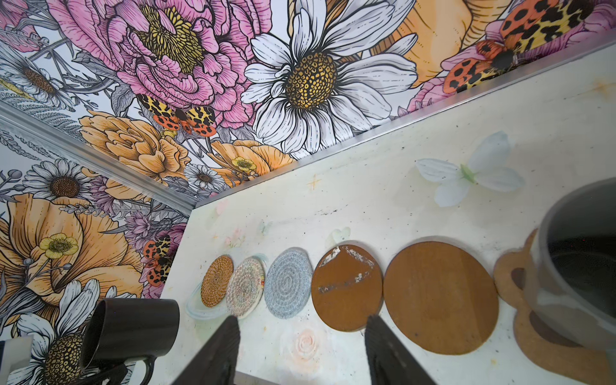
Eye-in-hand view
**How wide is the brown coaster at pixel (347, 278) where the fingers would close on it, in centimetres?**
About 10.6 cm

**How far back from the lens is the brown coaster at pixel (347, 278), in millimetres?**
About 306 mm

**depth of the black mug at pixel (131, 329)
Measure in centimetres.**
About 29.3 cm

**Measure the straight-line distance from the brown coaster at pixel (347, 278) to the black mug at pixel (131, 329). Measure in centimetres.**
About 30.3 cm

